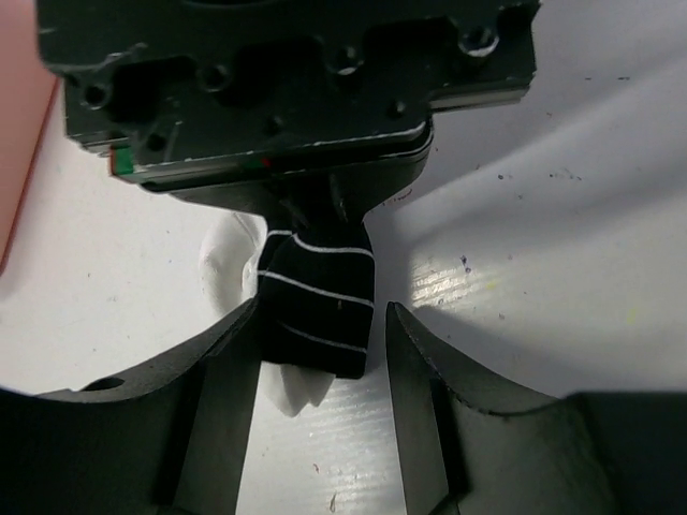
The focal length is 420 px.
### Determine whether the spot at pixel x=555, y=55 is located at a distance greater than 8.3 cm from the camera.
Yep

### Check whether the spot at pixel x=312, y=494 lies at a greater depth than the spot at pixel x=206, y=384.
Yep

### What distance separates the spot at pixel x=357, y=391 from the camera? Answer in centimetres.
16.9

